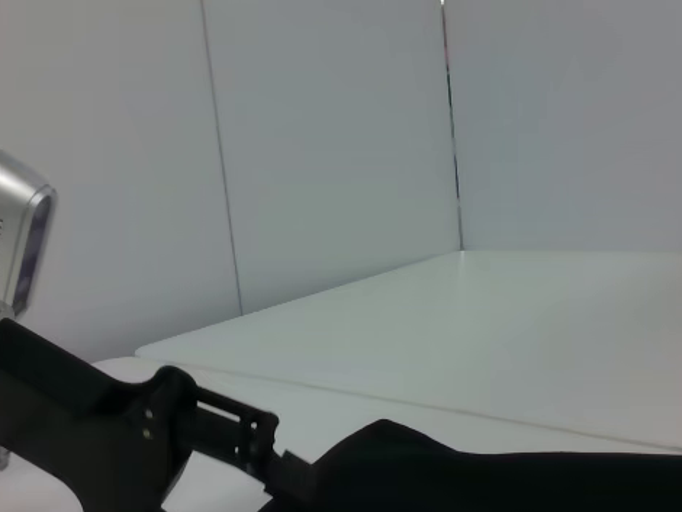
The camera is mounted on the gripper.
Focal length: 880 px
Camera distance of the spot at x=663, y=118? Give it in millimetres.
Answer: That's 1077 mm.
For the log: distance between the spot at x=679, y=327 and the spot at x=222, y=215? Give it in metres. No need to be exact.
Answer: roughly 0.51 m
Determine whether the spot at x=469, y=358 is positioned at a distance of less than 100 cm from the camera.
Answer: yes
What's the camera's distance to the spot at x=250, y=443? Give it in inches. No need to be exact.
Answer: 14 in or so.
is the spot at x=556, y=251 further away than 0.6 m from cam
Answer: yes
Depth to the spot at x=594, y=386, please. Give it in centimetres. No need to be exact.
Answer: Approximately 63 cm.
